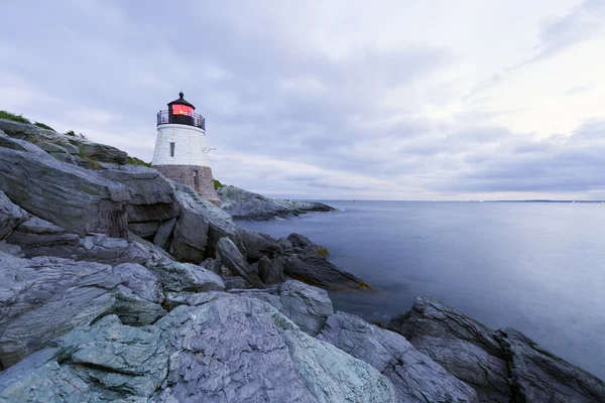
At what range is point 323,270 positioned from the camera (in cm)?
1448

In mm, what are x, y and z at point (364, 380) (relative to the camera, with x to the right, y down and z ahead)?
(1064, 3070, 4691)

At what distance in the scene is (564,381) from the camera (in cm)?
639

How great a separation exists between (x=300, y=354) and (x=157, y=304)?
2.64 metres

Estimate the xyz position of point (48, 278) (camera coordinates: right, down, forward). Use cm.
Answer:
(-401, 122, 432)

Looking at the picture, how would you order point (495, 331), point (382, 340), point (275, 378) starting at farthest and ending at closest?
point (495, 331), point (382, 340), point (275, 378)

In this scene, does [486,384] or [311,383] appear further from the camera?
[486,384]

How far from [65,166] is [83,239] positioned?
2.56 metres

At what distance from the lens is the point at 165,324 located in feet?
13.7

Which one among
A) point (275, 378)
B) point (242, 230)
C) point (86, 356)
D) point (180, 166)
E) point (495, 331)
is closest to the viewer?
point (86, 356)

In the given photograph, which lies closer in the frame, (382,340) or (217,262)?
(382,340)

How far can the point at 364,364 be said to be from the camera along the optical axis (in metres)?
5.03

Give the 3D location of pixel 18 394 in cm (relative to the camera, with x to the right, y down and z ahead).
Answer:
(-287, 195, 277)

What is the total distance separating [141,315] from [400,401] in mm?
4944

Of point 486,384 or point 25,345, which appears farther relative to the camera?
point 486,384

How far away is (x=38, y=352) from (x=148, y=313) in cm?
135

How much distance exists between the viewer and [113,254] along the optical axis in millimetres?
6773

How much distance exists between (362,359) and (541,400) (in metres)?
4.08

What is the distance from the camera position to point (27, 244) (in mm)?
5820

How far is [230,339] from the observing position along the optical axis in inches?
164

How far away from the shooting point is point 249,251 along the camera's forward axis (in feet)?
47.1

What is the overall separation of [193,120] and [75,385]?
27.2m

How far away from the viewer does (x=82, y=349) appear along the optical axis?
3.39m
